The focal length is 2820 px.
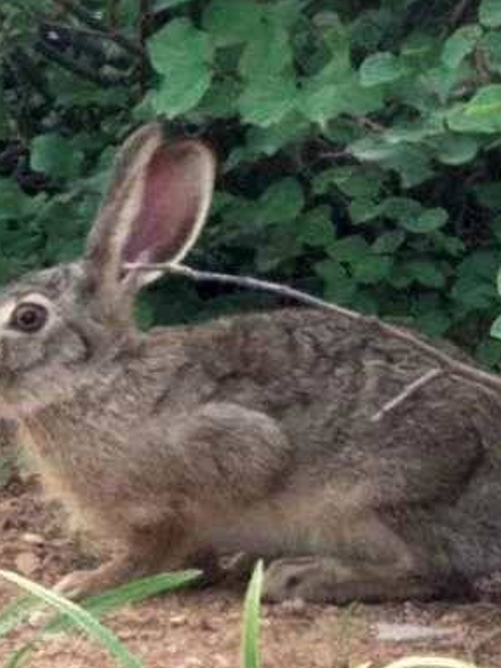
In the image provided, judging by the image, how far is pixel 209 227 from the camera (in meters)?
5.84

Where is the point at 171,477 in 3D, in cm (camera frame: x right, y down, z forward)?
(-15, 27, 529)

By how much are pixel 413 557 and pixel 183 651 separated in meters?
0.76

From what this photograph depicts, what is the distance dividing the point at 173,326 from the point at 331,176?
1.80 feet

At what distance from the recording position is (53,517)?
5579 millimetres

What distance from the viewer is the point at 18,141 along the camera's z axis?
244 inches

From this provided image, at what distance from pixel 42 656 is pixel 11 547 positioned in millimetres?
965

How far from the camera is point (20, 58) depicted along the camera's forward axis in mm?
6087

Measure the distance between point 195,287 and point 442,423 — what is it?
925mm

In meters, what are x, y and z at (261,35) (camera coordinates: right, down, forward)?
(0.02, -0.56, 5.32)

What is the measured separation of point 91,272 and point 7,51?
0.68 m

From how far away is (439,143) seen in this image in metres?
5.12

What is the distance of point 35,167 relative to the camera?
5.93m

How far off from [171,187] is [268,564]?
29.3 inches

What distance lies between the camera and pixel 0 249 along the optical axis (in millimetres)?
5946

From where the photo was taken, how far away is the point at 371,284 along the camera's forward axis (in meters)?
5.62

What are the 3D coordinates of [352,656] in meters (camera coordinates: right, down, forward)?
(0.17, 0.53, 4.62)

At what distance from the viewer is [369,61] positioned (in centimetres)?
514
